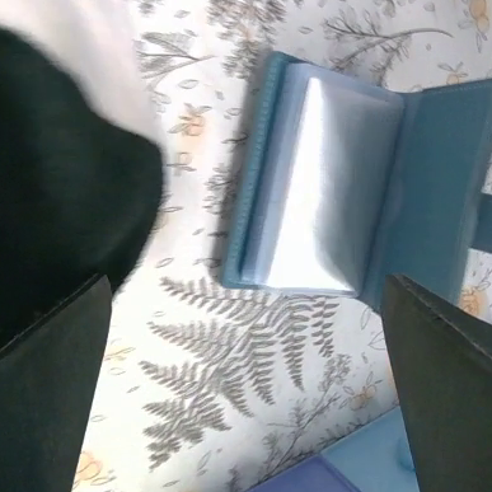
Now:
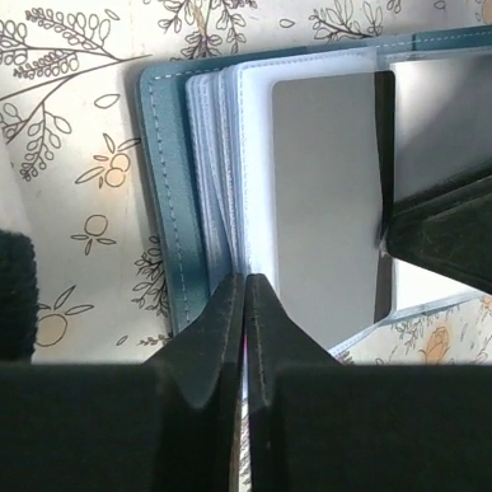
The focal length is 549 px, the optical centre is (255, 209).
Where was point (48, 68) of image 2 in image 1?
[157, 66]
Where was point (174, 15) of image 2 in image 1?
[230, 31]
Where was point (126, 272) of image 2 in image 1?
[200, 189]
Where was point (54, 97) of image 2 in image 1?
[160, 83]
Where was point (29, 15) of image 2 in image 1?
[145, 37]
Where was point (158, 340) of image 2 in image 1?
[221, 234]
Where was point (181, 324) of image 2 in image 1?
[235, 224]
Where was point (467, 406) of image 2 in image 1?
on the gripper
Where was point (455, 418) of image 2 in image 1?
on the gripper
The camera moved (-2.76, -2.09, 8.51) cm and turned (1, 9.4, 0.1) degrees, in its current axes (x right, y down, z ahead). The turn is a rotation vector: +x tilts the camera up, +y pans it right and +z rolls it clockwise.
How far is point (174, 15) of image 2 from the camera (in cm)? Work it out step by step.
In image 1: (230, 31)
Lens distortion: small
Corrected for the turn = (230, 31) rotated by (-1, -9.4, -0.1) degrees = (138, 38)
Disparity in x = 138 - 174 = -36 px
Pixels from centre = 138 - 255 = -117 px
Depth = (focal length * move right - pixels from centre * move ahead) / disparity = (549 * (-2.76) - (-117) * 8.51) / (-36) = (-1515.24 - (-995.67)) / (-36) = -519.57 / (-36) = 14.4 cm
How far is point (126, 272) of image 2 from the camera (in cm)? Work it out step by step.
In image 1: (200, 189)
Lens distortion: small
Corrected for the turn = (200, 189) rotated by (-1, -9.4, -0.1) degrees = (107, 198)
Disparity in y = 198 - 272 = -74 px
Pixels from centre = 198 - 209 = -11 px
Depth = (focal length * move down - pixels from centre * move ahead) / disparity = (549 * (-2.09) - (-11) * 8.51) / (-74) = (-1147.41 - (-93.61)) / (-74) = -1053.8 / (-74) = 14.2 cm
